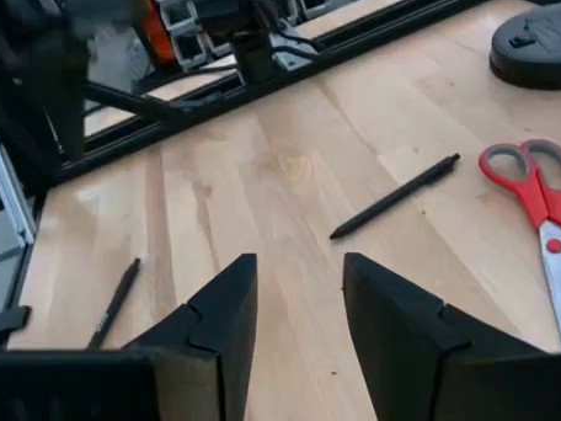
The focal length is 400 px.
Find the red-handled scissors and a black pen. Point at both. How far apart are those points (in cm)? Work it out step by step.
Red-handled scissors: at (544, 200), depth ~ 30.8 cm
Black pen: at (434, 174), depth ~ 36.5 cm
Gap across the image ~ 6.6 cm
Depth gap = 36.5 - 30.8 = 5.7 cm
Straight-line distance = sqrt(gap across the image**2 + depth gap**2) = sqrt(6.6**2 + 5.7**2) = 8.7 cm
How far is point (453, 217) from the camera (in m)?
0.33
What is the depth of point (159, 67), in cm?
248.4
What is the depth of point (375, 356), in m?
0.08
